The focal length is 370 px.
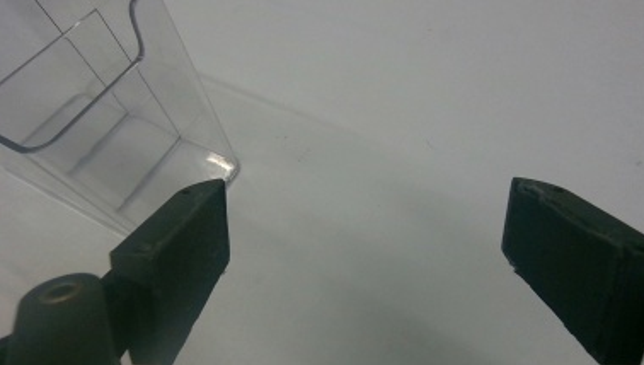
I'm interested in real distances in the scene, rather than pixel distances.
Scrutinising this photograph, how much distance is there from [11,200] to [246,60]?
0.500ft

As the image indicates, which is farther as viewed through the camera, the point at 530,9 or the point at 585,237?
the point at 530,9

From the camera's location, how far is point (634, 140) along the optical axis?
7.30 inches

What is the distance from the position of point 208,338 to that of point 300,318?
39 mm

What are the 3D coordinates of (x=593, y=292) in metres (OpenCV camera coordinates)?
(0.050, 0.020, 0.067)

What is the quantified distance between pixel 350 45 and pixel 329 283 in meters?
0.16

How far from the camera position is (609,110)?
0.644 feet

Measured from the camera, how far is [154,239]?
6.8cm

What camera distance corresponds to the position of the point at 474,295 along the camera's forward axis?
0.15 metres

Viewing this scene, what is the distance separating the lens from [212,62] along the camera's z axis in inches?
9.63

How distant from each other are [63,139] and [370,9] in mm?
219

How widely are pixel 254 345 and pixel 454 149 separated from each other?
0.13 metres

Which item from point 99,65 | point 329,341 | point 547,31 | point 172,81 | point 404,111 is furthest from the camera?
point 547,31

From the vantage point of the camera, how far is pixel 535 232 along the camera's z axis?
0.274 feet

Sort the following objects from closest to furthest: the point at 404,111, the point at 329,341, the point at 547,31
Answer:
the point at 329,341, the point at 404,111, the point at 547,31

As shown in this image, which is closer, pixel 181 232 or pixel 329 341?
pixel 181 232

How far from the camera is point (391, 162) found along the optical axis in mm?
192

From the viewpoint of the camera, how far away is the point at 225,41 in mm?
254

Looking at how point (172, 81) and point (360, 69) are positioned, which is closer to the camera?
point (172, 81)

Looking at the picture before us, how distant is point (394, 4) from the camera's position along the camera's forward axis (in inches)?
10.19

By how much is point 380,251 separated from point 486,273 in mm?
46

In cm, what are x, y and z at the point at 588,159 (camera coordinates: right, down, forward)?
(13.5, -1.2, 18.2)

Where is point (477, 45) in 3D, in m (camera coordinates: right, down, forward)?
(0.099, -0.087, 0.230)
